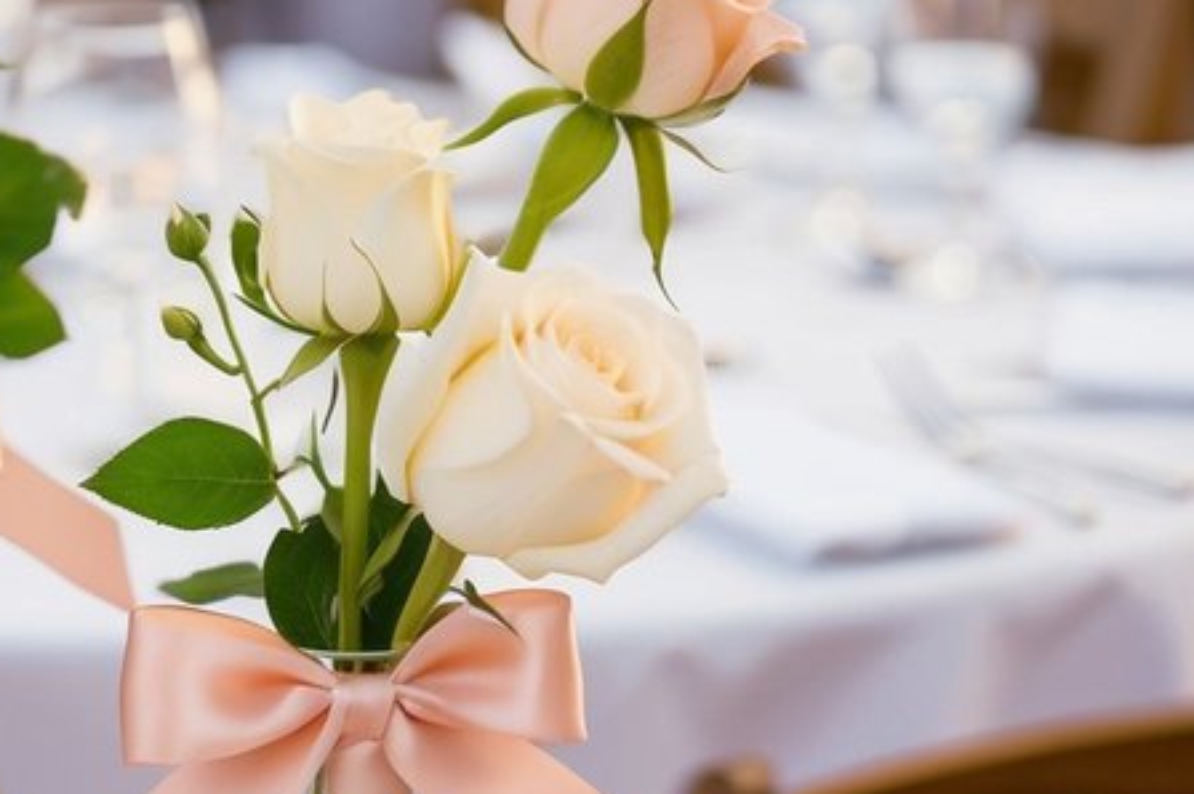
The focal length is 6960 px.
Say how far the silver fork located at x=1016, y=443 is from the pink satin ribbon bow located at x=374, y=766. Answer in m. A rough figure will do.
1.2 m
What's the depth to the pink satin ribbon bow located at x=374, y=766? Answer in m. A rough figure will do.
1.4 m
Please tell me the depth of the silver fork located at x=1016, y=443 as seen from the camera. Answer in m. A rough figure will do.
2.6 m
